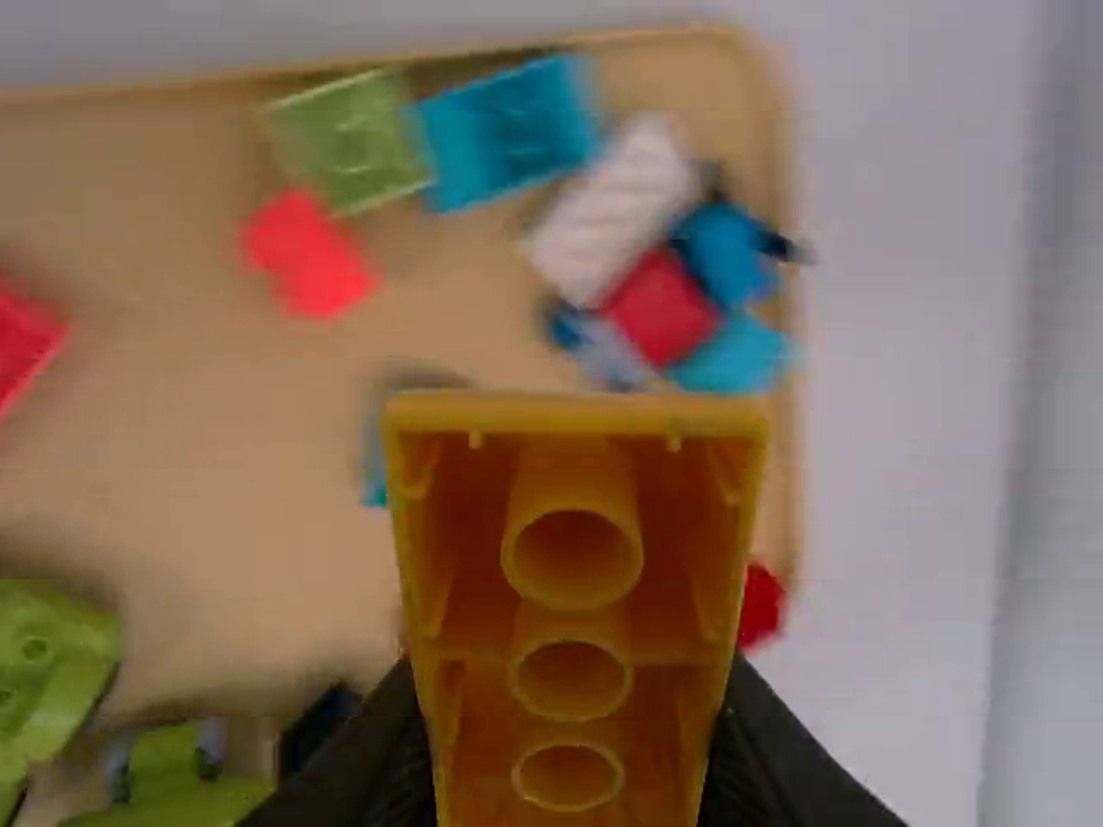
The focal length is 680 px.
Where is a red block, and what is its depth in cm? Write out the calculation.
Location: (660, 309)
Edges: (631, 342), (692, 281)
Span in pixels = sqrt((692 - 631)^2 + (342 - 281)^2) = 86 px
True span ≈ 2.9 cm
Depth = focal length * true span / span in pixels = 680 * 2.9 / 86 = 22.9 cm
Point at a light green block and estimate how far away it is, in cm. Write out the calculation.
Location: (347, 136)
Edges: (286, 166), (416, 121)
Span in pixels = sqrt((416 - 286)^2 + (166 - 121)^2) = 138 px
True span ≈ 3.9 cm
Depth = focal length * true span / span in pixels = 680 * 3.9 / 138 = 19.2 cm
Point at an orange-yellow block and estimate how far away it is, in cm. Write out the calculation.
Location: (573, 529)
Edges: (405, 609), (738, 609)
Span in pixels = 738 - 405 = 333 px
True span ≈ 3.2 cm
Depth = focal length * true span / span in pixels = 680 * 3.2 / 333 = 6.5 cm
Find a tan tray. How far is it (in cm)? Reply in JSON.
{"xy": [181, 457], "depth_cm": 20.5}
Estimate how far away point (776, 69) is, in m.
0.251
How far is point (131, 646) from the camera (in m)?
0.214
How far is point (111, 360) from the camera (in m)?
0.190
